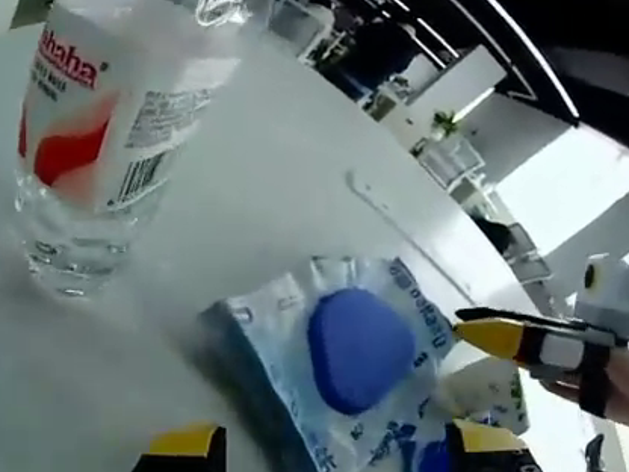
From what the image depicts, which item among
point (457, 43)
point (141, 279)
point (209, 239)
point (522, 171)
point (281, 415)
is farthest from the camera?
point (457, 43)

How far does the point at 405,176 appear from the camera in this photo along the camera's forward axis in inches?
25.53

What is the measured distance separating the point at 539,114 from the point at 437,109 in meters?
1.77

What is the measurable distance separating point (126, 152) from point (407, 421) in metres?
0.21

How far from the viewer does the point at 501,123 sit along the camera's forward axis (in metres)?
4.64

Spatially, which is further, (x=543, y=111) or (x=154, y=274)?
(x=543, y=111)

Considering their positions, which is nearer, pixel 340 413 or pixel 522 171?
pixel 340 413

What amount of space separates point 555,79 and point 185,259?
4647 millimetres

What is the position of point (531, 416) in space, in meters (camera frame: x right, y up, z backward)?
(0.351, -0.272, -0.363)

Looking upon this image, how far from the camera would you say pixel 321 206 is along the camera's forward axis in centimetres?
30.7

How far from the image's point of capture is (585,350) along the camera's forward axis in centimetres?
14.4

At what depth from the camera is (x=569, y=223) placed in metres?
2.64

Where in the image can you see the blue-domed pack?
(343, 368)

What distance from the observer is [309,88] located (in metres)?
0.63

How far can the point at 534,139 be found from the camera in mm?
3781

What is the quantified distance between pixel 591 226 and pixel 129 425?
361.9 cm

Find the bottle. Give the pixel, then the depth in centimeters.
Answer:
(114,102), 5.5 centimeters

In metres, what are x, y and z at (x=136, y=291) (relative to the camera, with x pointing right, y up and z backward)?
(-0.084, -0.023, -0.133)

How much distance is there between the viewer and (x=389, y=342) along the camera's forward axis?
212mm
